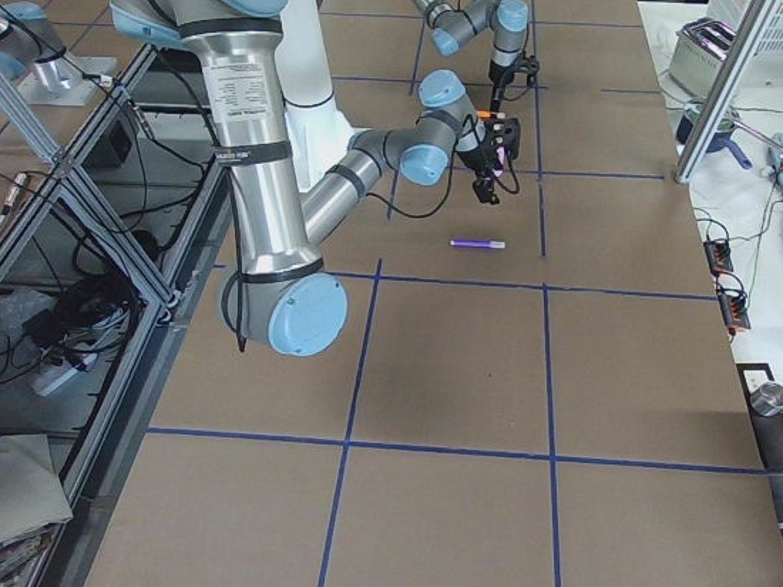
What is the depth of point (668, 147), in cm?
152.2
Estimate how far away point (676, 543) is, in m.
0.92
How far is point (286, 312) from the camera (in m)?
0.67
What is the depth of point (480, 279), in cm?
125.2
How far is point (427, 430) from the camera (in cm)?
103.7
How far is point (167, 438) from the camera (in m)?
1.03
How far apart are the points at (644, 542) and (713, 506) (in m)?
0.15
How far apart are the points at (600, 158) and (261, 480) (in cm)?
120.2
